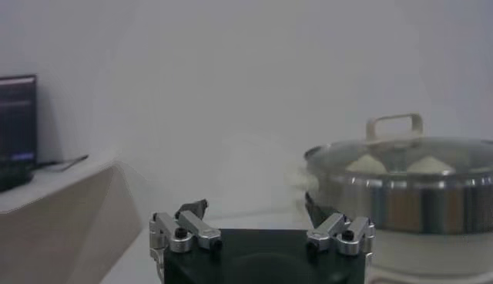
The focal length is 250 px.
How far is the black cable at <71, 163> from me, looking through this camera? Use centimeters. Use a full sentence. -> The black cable at <71, 163> has a depth from the camera of 67.5 centimetres.
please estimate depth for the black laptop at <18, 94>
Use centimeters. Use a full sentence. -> The camera is separated from the black laptop at <18, 94> by 67.3 centimetres.
